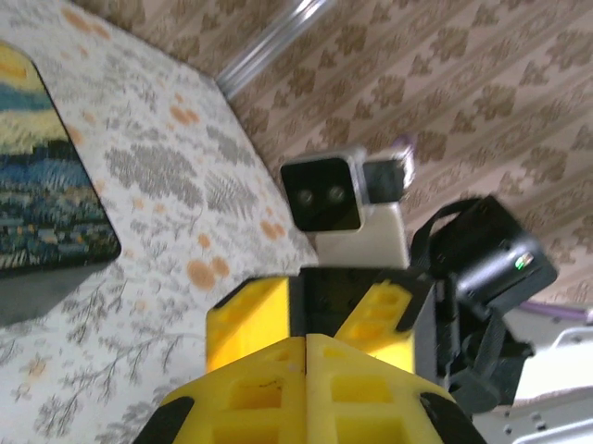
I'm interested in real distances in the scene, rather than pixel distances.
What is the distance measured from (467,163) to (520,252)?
507 millimetres

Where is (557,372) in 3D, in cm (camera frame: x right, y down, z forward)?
(19.3, 11.2, 26.7)

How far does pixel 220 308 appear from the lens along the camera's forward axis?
0.162 metres

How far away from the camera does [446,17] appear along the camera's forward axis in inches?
26.70

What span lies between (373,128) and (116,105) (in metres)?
0.477

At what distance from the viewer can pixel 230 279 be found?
1.487ft

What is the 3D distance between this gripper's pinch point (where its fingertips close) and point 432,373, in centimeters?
7.3

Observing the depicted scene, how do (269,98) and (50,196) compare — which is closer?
(50,196)

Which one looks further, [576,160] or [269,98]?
[269,98]

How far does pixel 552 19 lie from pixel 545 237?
1.224 feet

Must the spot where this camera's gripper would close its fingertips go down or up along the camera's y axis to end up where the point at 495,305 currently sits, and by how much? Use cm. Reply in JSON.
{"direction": "down", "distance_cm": 2.1}

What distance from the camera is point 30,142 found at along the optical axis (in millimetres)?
219

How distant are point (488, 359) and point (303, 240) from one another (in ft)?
1.615

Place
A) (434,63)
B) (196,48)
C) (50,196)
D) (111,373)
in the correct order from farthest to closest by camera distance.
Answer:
(196,48) → (434,63) → (111,373) → (50,196)

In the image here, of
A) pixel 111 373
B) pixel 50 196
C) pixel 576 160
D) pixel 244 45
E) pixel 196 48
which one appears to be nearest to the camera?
pixel 50 196

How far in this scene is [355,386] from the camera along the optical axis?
7.2 centimetres

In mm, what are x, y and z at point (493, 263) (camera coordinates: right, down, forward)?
(118, 25, 218)

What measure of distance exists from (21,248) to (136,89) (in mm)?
418

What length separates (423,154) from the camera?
69.8 cm

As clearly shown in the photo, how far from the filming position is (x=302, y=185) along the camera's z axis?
0.190 m

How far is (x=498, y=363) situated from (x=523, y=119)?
53.5 cm

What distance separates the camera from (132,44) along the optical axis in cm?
60.0

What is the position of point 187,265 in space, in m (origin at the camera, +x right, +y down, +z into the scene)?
(-0.126, 0.049, 0.404)

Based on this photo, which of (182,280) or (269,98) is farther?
(269,98)

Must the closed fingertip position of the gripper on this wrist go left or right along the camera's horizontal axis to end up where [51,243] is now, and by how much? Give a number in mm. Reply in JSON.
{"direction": "left", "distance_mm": 137}

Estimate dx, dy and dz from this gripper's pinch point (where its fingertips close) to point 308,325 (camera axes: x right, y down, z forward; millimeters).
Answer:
(3, 22, 104)

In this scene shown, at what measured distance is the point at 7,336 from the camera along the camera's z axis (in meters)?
0.230
